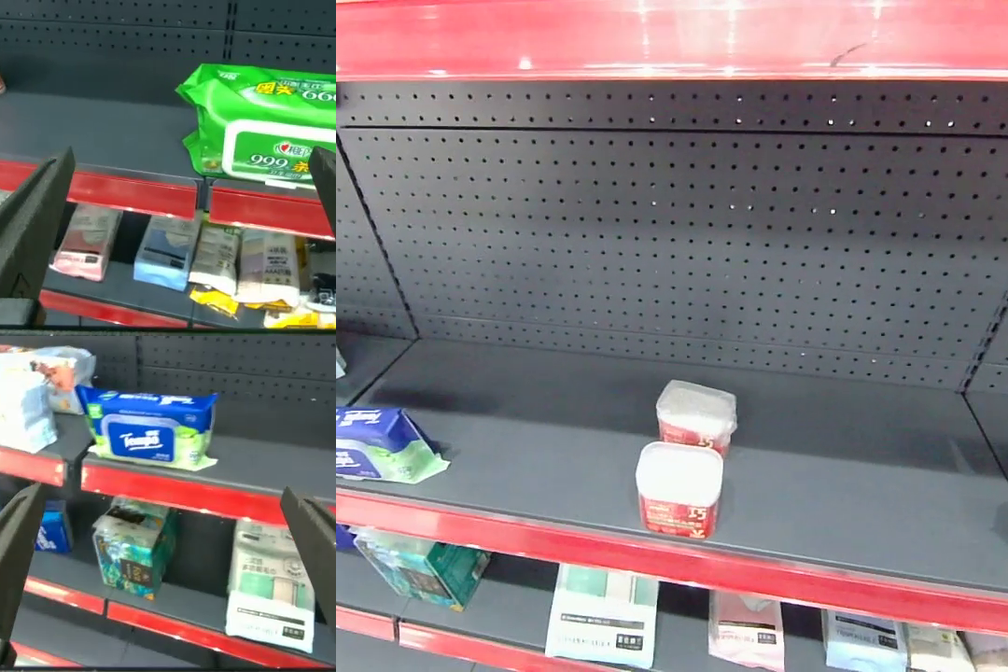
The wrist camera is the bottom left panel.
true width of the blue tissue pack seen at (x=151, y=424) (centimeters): 9.5
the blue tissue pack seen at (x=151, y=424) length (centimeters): 16.8
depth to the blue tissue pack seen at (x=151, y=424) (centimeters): 40.3
